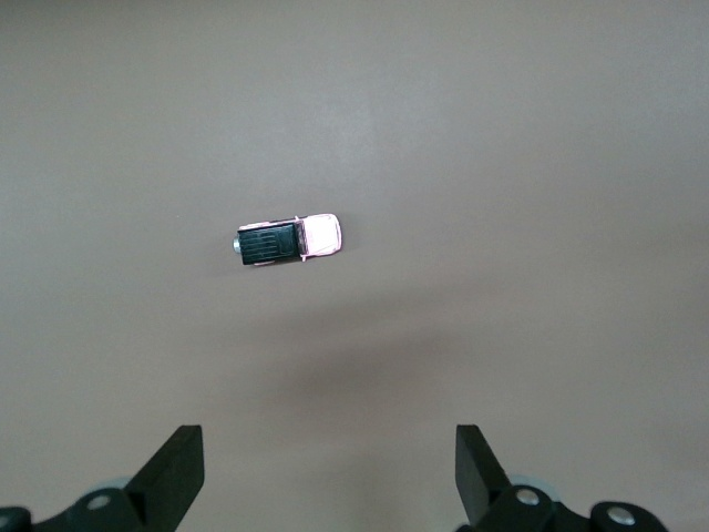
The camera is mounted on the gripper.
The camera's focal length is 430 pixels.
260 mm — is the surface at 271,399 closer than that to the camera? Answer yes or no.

No.

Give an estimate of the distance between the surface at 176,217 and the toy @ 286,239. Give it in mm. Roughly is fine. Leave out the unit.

153

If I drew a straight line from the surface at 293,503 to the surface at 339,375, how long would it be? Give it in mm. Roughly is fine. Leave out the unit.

206

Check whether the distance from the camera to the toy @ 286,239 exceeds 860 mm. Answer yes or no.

No.

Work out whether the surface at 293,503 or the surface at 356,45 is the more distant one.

surface at 293,503

